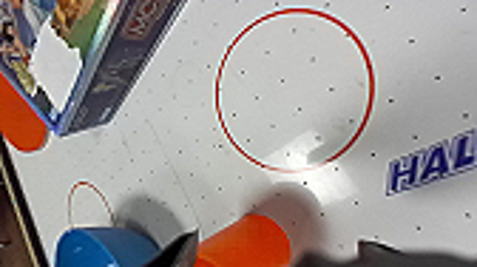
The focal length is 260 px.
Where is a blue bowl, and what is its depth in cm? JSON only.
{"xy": [129, 248], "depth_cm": 25.7}
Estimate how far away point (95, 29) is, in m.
0.21
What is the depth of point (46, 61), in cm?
24.9
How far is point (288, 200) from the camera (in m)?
0.21
